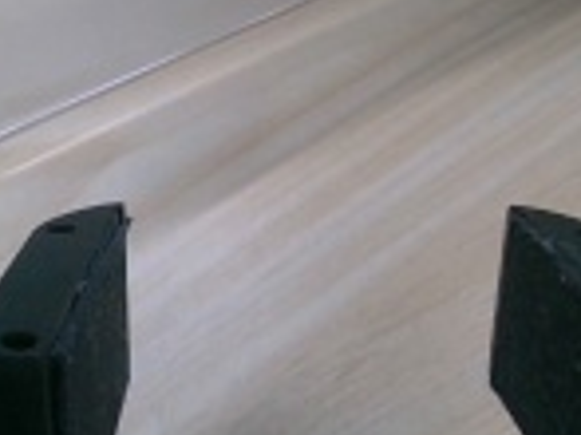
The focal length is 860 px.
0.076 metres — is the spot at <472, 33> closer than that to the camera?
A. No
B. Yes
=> A
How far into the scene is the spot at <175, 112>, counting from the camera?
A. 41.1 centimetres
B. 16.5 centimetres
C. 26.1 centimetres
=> B
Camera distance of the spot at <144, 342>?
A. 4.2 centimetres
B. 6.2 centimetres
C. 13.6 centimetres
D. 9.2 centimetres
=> C
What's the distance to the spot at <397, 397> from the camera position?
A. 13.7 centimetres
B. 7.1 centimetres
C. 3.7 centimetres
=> A
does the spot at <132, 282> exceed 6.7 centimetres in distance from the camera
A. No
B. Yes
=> B
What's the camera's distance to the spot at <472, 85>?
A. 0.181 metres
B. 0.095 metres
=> A
